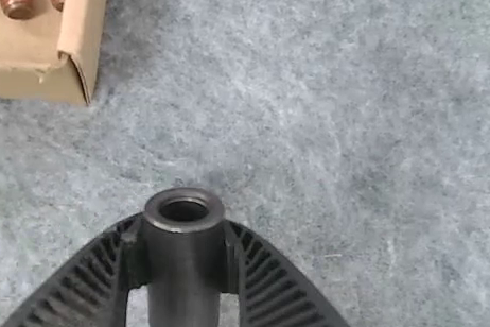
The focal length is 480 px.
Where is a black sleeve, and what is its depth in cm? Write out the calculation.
Pixel: (181, 270)
Endpoints: (148, 268), (226, 264)
Size in pixels = sqrt((226 - 148)^2 + (268 - 264)^2) = 78 px
True size ≈ 2.0 cm
Depth = focal length * true size / size in pixels = 480 * 2.0 / 78 = 12.3 cm
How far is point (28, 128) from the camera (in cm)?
15.5
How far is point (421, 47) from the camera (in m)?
0.18
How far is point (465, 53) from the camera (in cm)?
18.0
